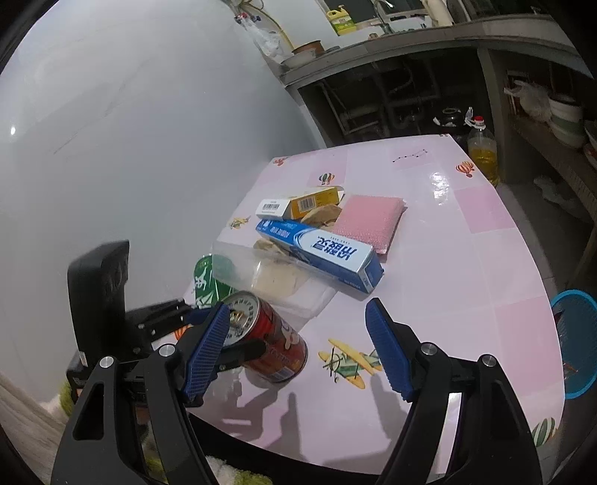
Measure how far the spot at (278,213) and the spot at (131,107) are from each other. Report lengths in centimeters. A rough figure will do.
45 cm
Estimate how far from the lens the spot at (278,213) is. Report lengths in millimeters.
310 mm
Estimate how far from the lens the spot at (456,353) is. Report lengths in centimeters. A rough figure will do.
14 cm
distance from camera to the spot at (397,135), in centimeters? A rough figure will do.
121 cm
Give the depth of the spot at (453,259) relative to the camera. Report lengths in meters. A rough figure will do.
0.20 m
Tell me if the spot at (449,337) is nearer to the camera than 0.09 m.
no
